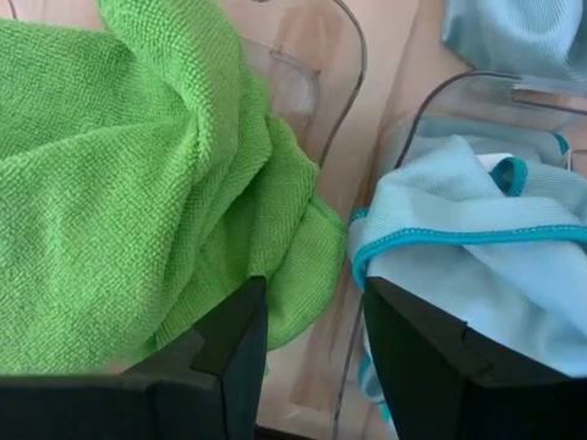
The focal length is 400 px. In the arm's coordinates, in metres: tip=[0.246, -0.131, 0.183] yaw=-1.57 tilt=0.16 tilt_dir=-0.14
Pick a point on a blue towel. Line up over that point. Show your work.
Blue towel: at (477, 234)
Where the gripper would land: (297, 227)
Gap right in the picture ≈ 0.070 m
Gap up in the picture ≈ 0.006 m
Picture right, in the arm's axes = (cos(yaw), sin(yaw)) = (cos(-1.57), sin(-1.57)) = (0.001, -1.000)
Picture up, in the arm's axes = (-sin(yaw), cos(yaw)) = (1.000, 0.001)
Move = gap right * picture right + gap up * picture up = 0.070 * (0.001, -1.000) + 0.006 * (1.000, 0.001) = (0.006, -0.070) m
Goal = tip + move = (0.246, -0.131) + (0.006, -0.070) = (0.252, -0.201) m
Length of the move = sqrt(0.006^2 + (-0.070)^2) = 0.070 m
Lined up already (within 0.02 m)? 0.070 >= 0.02, so no
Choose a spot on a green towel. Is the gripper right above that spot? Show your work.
Green towel: at (121, 197)
Where the gripper would land: (297, 227)
Gap right in the picture ≈ -0.068 m
Gap up in the picture ≈ 0.022 m
Picture right, in the arm's axes = (cos(yaw), sin(yaw)) = (cos(-1.57), sin(-1.57)) = (0.001, -1.000)
Picture up, in the arm's axes = (-sin(yaw), cos(yaw)) = (1.000, 0.001)
Move = gap right * picture right + gap up * picture up = -0.068 * (0.001, -1.000) + 0.022 * (1.000, 0.001) = (0.022, 0.068) m
Goal = tip + move = (0.246, -0.131) + (0.022, 0.068) = (0.268, -0.063) m
Length of the move = sqrt(0.022^2 + 0.068^2) = 0.071 m
Lined up (within 0.02 m)? 0.071 >= 0.02, so no
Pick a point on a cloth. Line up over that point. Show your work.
Cloth: at (550, 38)
Where the gripper would land: (297, 227)
Gap right in the picture ≈ 0.131 m
Gap up in the picture ≈ 0.095 m
Picture right, in the arm's axes = (cos(yaw), sin(yaw)) = (cos(-1.57), sin(-1.57)) = (0.001, -1.000)
Picture up, in the arm's axes = (-sin(yaw), cos(yaw)) = (1.000, 0.001)
Move = gap right * picture right + gap up * picture up = 0.131 * (0.001, -1.000) + 0.095 * (1.000, 0.001) = (0.095, -0.131) m
Goal = tip + move = (0.246, -0.131) + (0.095, -0.131) = (0.341, -0.262) m
Length of the move = sqrt(0.095^2 + (-0.131)^2) = 0.162 m
Lined up already (within 0.02 m)? 0.162 >= 0.02, so no
